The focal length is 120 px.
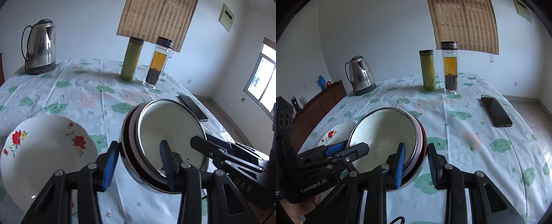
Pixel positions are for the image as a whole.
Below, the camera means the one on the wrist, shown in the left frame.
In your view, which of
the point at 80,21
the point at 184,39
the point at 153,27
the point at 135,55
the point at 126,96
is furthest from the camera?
the point at 184,39

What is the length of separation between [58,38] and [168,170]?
1916 mm

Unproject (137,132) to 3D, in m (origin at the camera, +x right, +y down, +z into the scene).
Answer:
(-0.001, 0.020, 0.112)

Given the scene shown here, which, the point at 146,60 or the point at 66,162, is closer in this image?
the point at 66,162

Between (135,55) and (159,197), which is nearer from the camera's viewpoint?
(159,197)

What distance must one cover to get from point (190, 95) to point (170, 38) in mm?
1640

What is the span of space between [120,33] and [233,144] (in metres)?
1.84

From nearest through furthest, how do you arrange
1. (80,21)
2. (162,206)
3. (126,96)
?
(162,206) → (126,96) → (80,21)

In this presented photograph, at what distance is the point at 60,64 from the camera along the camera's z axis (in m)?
0.47

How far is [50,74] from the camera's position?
0.36m

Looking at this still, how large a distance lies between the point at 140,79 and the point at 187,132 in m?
0.41

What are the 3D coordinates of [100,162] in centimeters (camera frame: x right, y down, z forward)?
(-3.0, 4.1, 8.4)

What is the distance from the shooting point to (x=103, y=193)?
14.2 cm

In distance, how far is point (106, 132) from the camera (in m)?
0.24

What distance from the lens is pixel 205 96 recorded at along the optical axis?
287.1 centimetres

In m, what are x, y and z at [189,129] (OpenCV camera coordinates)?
(0.078, 0.027, 0.162)

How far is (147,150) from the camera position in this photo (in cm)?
15.0

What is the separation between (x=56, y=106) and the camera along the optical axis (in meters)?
0.25

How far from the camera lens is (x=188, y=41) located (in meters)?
1.76

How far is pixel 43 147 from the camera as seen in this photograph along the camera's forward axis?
151mm

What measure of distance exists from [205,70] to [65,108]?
2845 millimetres

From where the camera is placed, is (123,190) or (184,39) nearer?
(123,190)

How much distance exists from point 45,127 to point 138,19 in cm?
186.6
